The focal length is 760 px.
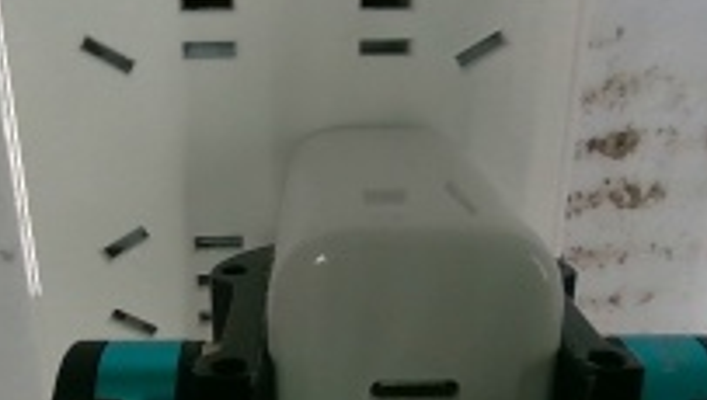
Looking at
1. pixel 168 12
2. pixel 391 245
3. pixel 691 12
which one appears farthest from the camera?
pixel 691 12

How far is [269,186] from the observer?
11.5cm

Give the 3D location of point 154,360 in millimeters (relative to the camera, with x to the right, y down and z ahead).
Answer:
(-22, 18, 83)

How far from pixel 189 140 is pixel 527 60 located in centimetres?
5.1

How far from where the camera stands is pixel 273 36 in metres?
0.11

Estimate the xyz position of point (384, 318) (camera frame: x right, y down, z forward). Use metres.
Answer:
(0.003, 0.012, 0.076)

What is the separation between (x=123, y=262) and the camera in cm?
11.5

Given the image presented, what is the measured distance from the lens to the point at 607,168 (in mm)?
154

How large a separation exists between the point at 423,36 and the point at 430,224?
0.04 metres

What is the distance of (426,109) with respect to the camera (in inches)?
4.55

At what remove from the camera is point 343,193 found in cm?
8.0

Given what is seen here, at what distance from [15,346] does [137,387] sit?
80 mm

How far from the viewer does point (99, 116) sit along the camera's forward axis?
109 millimetres

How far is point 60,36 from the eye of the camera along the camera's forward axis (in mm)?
105

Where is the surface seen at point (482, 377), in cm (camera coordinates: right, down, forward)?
(1.3, 1.9, 7.9)

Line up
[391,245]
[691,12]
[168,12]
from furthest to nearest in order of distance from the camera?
[691,12] → [168,12] → [391,245]

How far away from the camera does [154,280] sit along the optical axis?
11.7 centimetres

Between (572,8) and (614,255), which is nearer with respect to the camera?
(572,8)

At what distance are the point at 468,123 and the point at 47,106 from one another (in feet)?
0.20

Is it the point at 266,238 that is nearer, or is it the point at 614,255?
the point at 266,238

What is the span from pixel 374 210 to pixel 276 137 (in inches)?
1.59

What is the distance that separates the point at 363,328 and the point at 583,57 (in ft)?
0.30

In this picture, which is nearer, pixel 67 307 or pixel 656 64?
pixel 67 307
